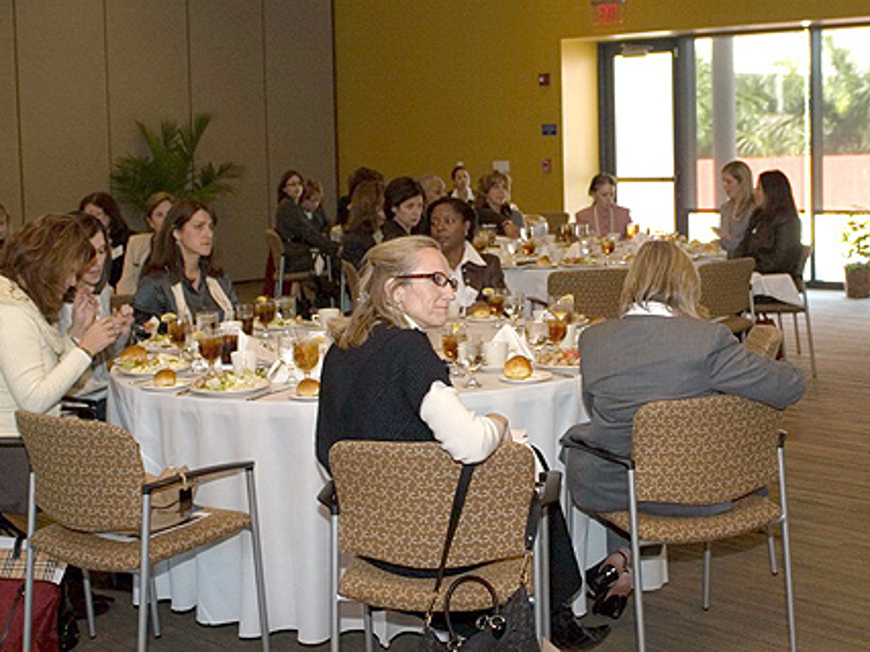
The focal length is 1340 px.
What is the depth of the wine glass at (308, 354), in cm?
462.5
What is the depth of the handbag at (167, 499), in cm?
427.7
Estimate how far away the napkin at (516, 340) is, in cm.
492.6
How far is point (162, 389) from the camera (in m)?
4.699
